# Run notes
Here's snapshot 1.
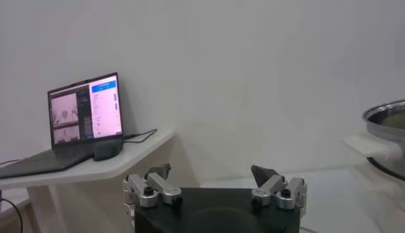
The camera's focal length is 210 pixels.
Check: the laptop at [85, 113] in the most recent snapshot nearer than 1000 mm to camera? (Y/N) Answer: Y
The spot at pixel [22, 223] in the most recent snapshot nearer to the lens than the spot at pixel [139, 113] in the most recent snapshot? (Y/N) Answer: N
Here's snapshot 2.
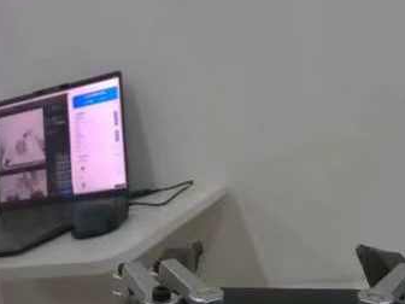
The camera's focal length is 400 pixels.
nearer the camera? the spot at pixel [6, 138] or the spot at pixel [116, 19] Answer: spot at pixel [116, 19]
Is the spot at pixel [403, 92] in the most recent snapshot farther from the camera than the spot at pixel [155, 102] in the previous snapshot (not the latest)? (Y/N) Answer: N
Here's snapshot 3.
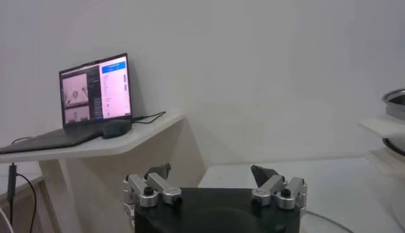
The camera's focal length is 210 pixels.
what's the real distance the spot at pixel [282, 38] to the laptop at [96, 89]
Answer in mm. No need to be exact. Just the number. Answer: 710
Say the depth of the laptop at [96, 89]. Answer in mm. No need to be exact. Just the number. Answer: 826
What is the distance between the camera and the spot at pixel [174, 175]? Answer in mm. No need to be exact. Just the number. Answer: 840
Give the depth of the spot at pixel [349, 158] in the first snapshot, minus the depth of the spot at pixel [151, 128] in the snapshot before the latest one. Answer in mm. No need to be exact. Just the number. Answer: -206
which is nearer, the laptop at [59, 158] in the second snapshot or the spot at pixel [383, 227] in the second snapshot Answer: spot at pixel [383, 227] in the second snapshot
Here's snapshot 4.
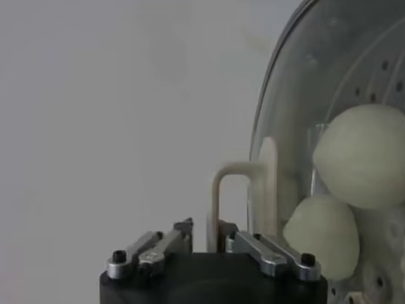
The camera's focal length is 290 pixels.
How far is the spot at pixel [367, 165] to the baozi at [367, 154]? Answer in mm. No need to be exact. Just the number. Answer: 7
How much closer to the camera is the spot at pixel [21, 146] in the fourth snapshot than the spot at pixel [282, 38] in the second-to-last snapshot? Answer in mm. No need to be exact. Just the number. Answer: 129
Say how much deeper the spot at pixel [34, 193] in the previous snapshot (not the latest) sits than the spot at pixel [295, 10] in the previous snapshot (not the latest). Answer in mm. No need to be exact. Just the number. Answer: 458
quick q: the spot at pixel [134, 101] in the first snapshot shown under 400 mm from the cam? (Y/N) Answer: N
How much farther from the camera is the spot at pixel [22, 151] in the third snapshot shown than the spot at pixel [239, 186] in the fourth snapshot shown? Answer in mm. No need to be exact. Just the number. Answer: 97
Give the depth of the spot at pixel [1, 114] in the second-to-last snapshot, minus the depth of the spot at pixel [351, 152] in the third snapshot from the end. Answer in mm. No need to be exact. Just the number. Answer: 454
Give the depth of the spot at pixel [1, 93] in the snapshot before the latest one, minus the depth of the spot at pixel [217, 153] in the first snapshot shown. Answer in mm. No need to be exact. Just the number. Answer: 328
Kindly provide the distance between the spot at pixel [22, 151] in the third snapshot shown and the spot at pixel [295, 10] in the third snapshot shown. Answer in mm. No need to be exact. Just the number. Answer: 883
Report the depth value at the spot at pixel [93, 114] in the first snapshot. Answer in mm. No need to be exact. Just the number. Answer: 808
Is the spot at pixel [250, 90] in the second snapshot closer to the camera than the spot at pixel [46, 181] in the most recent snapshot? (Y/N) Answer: N
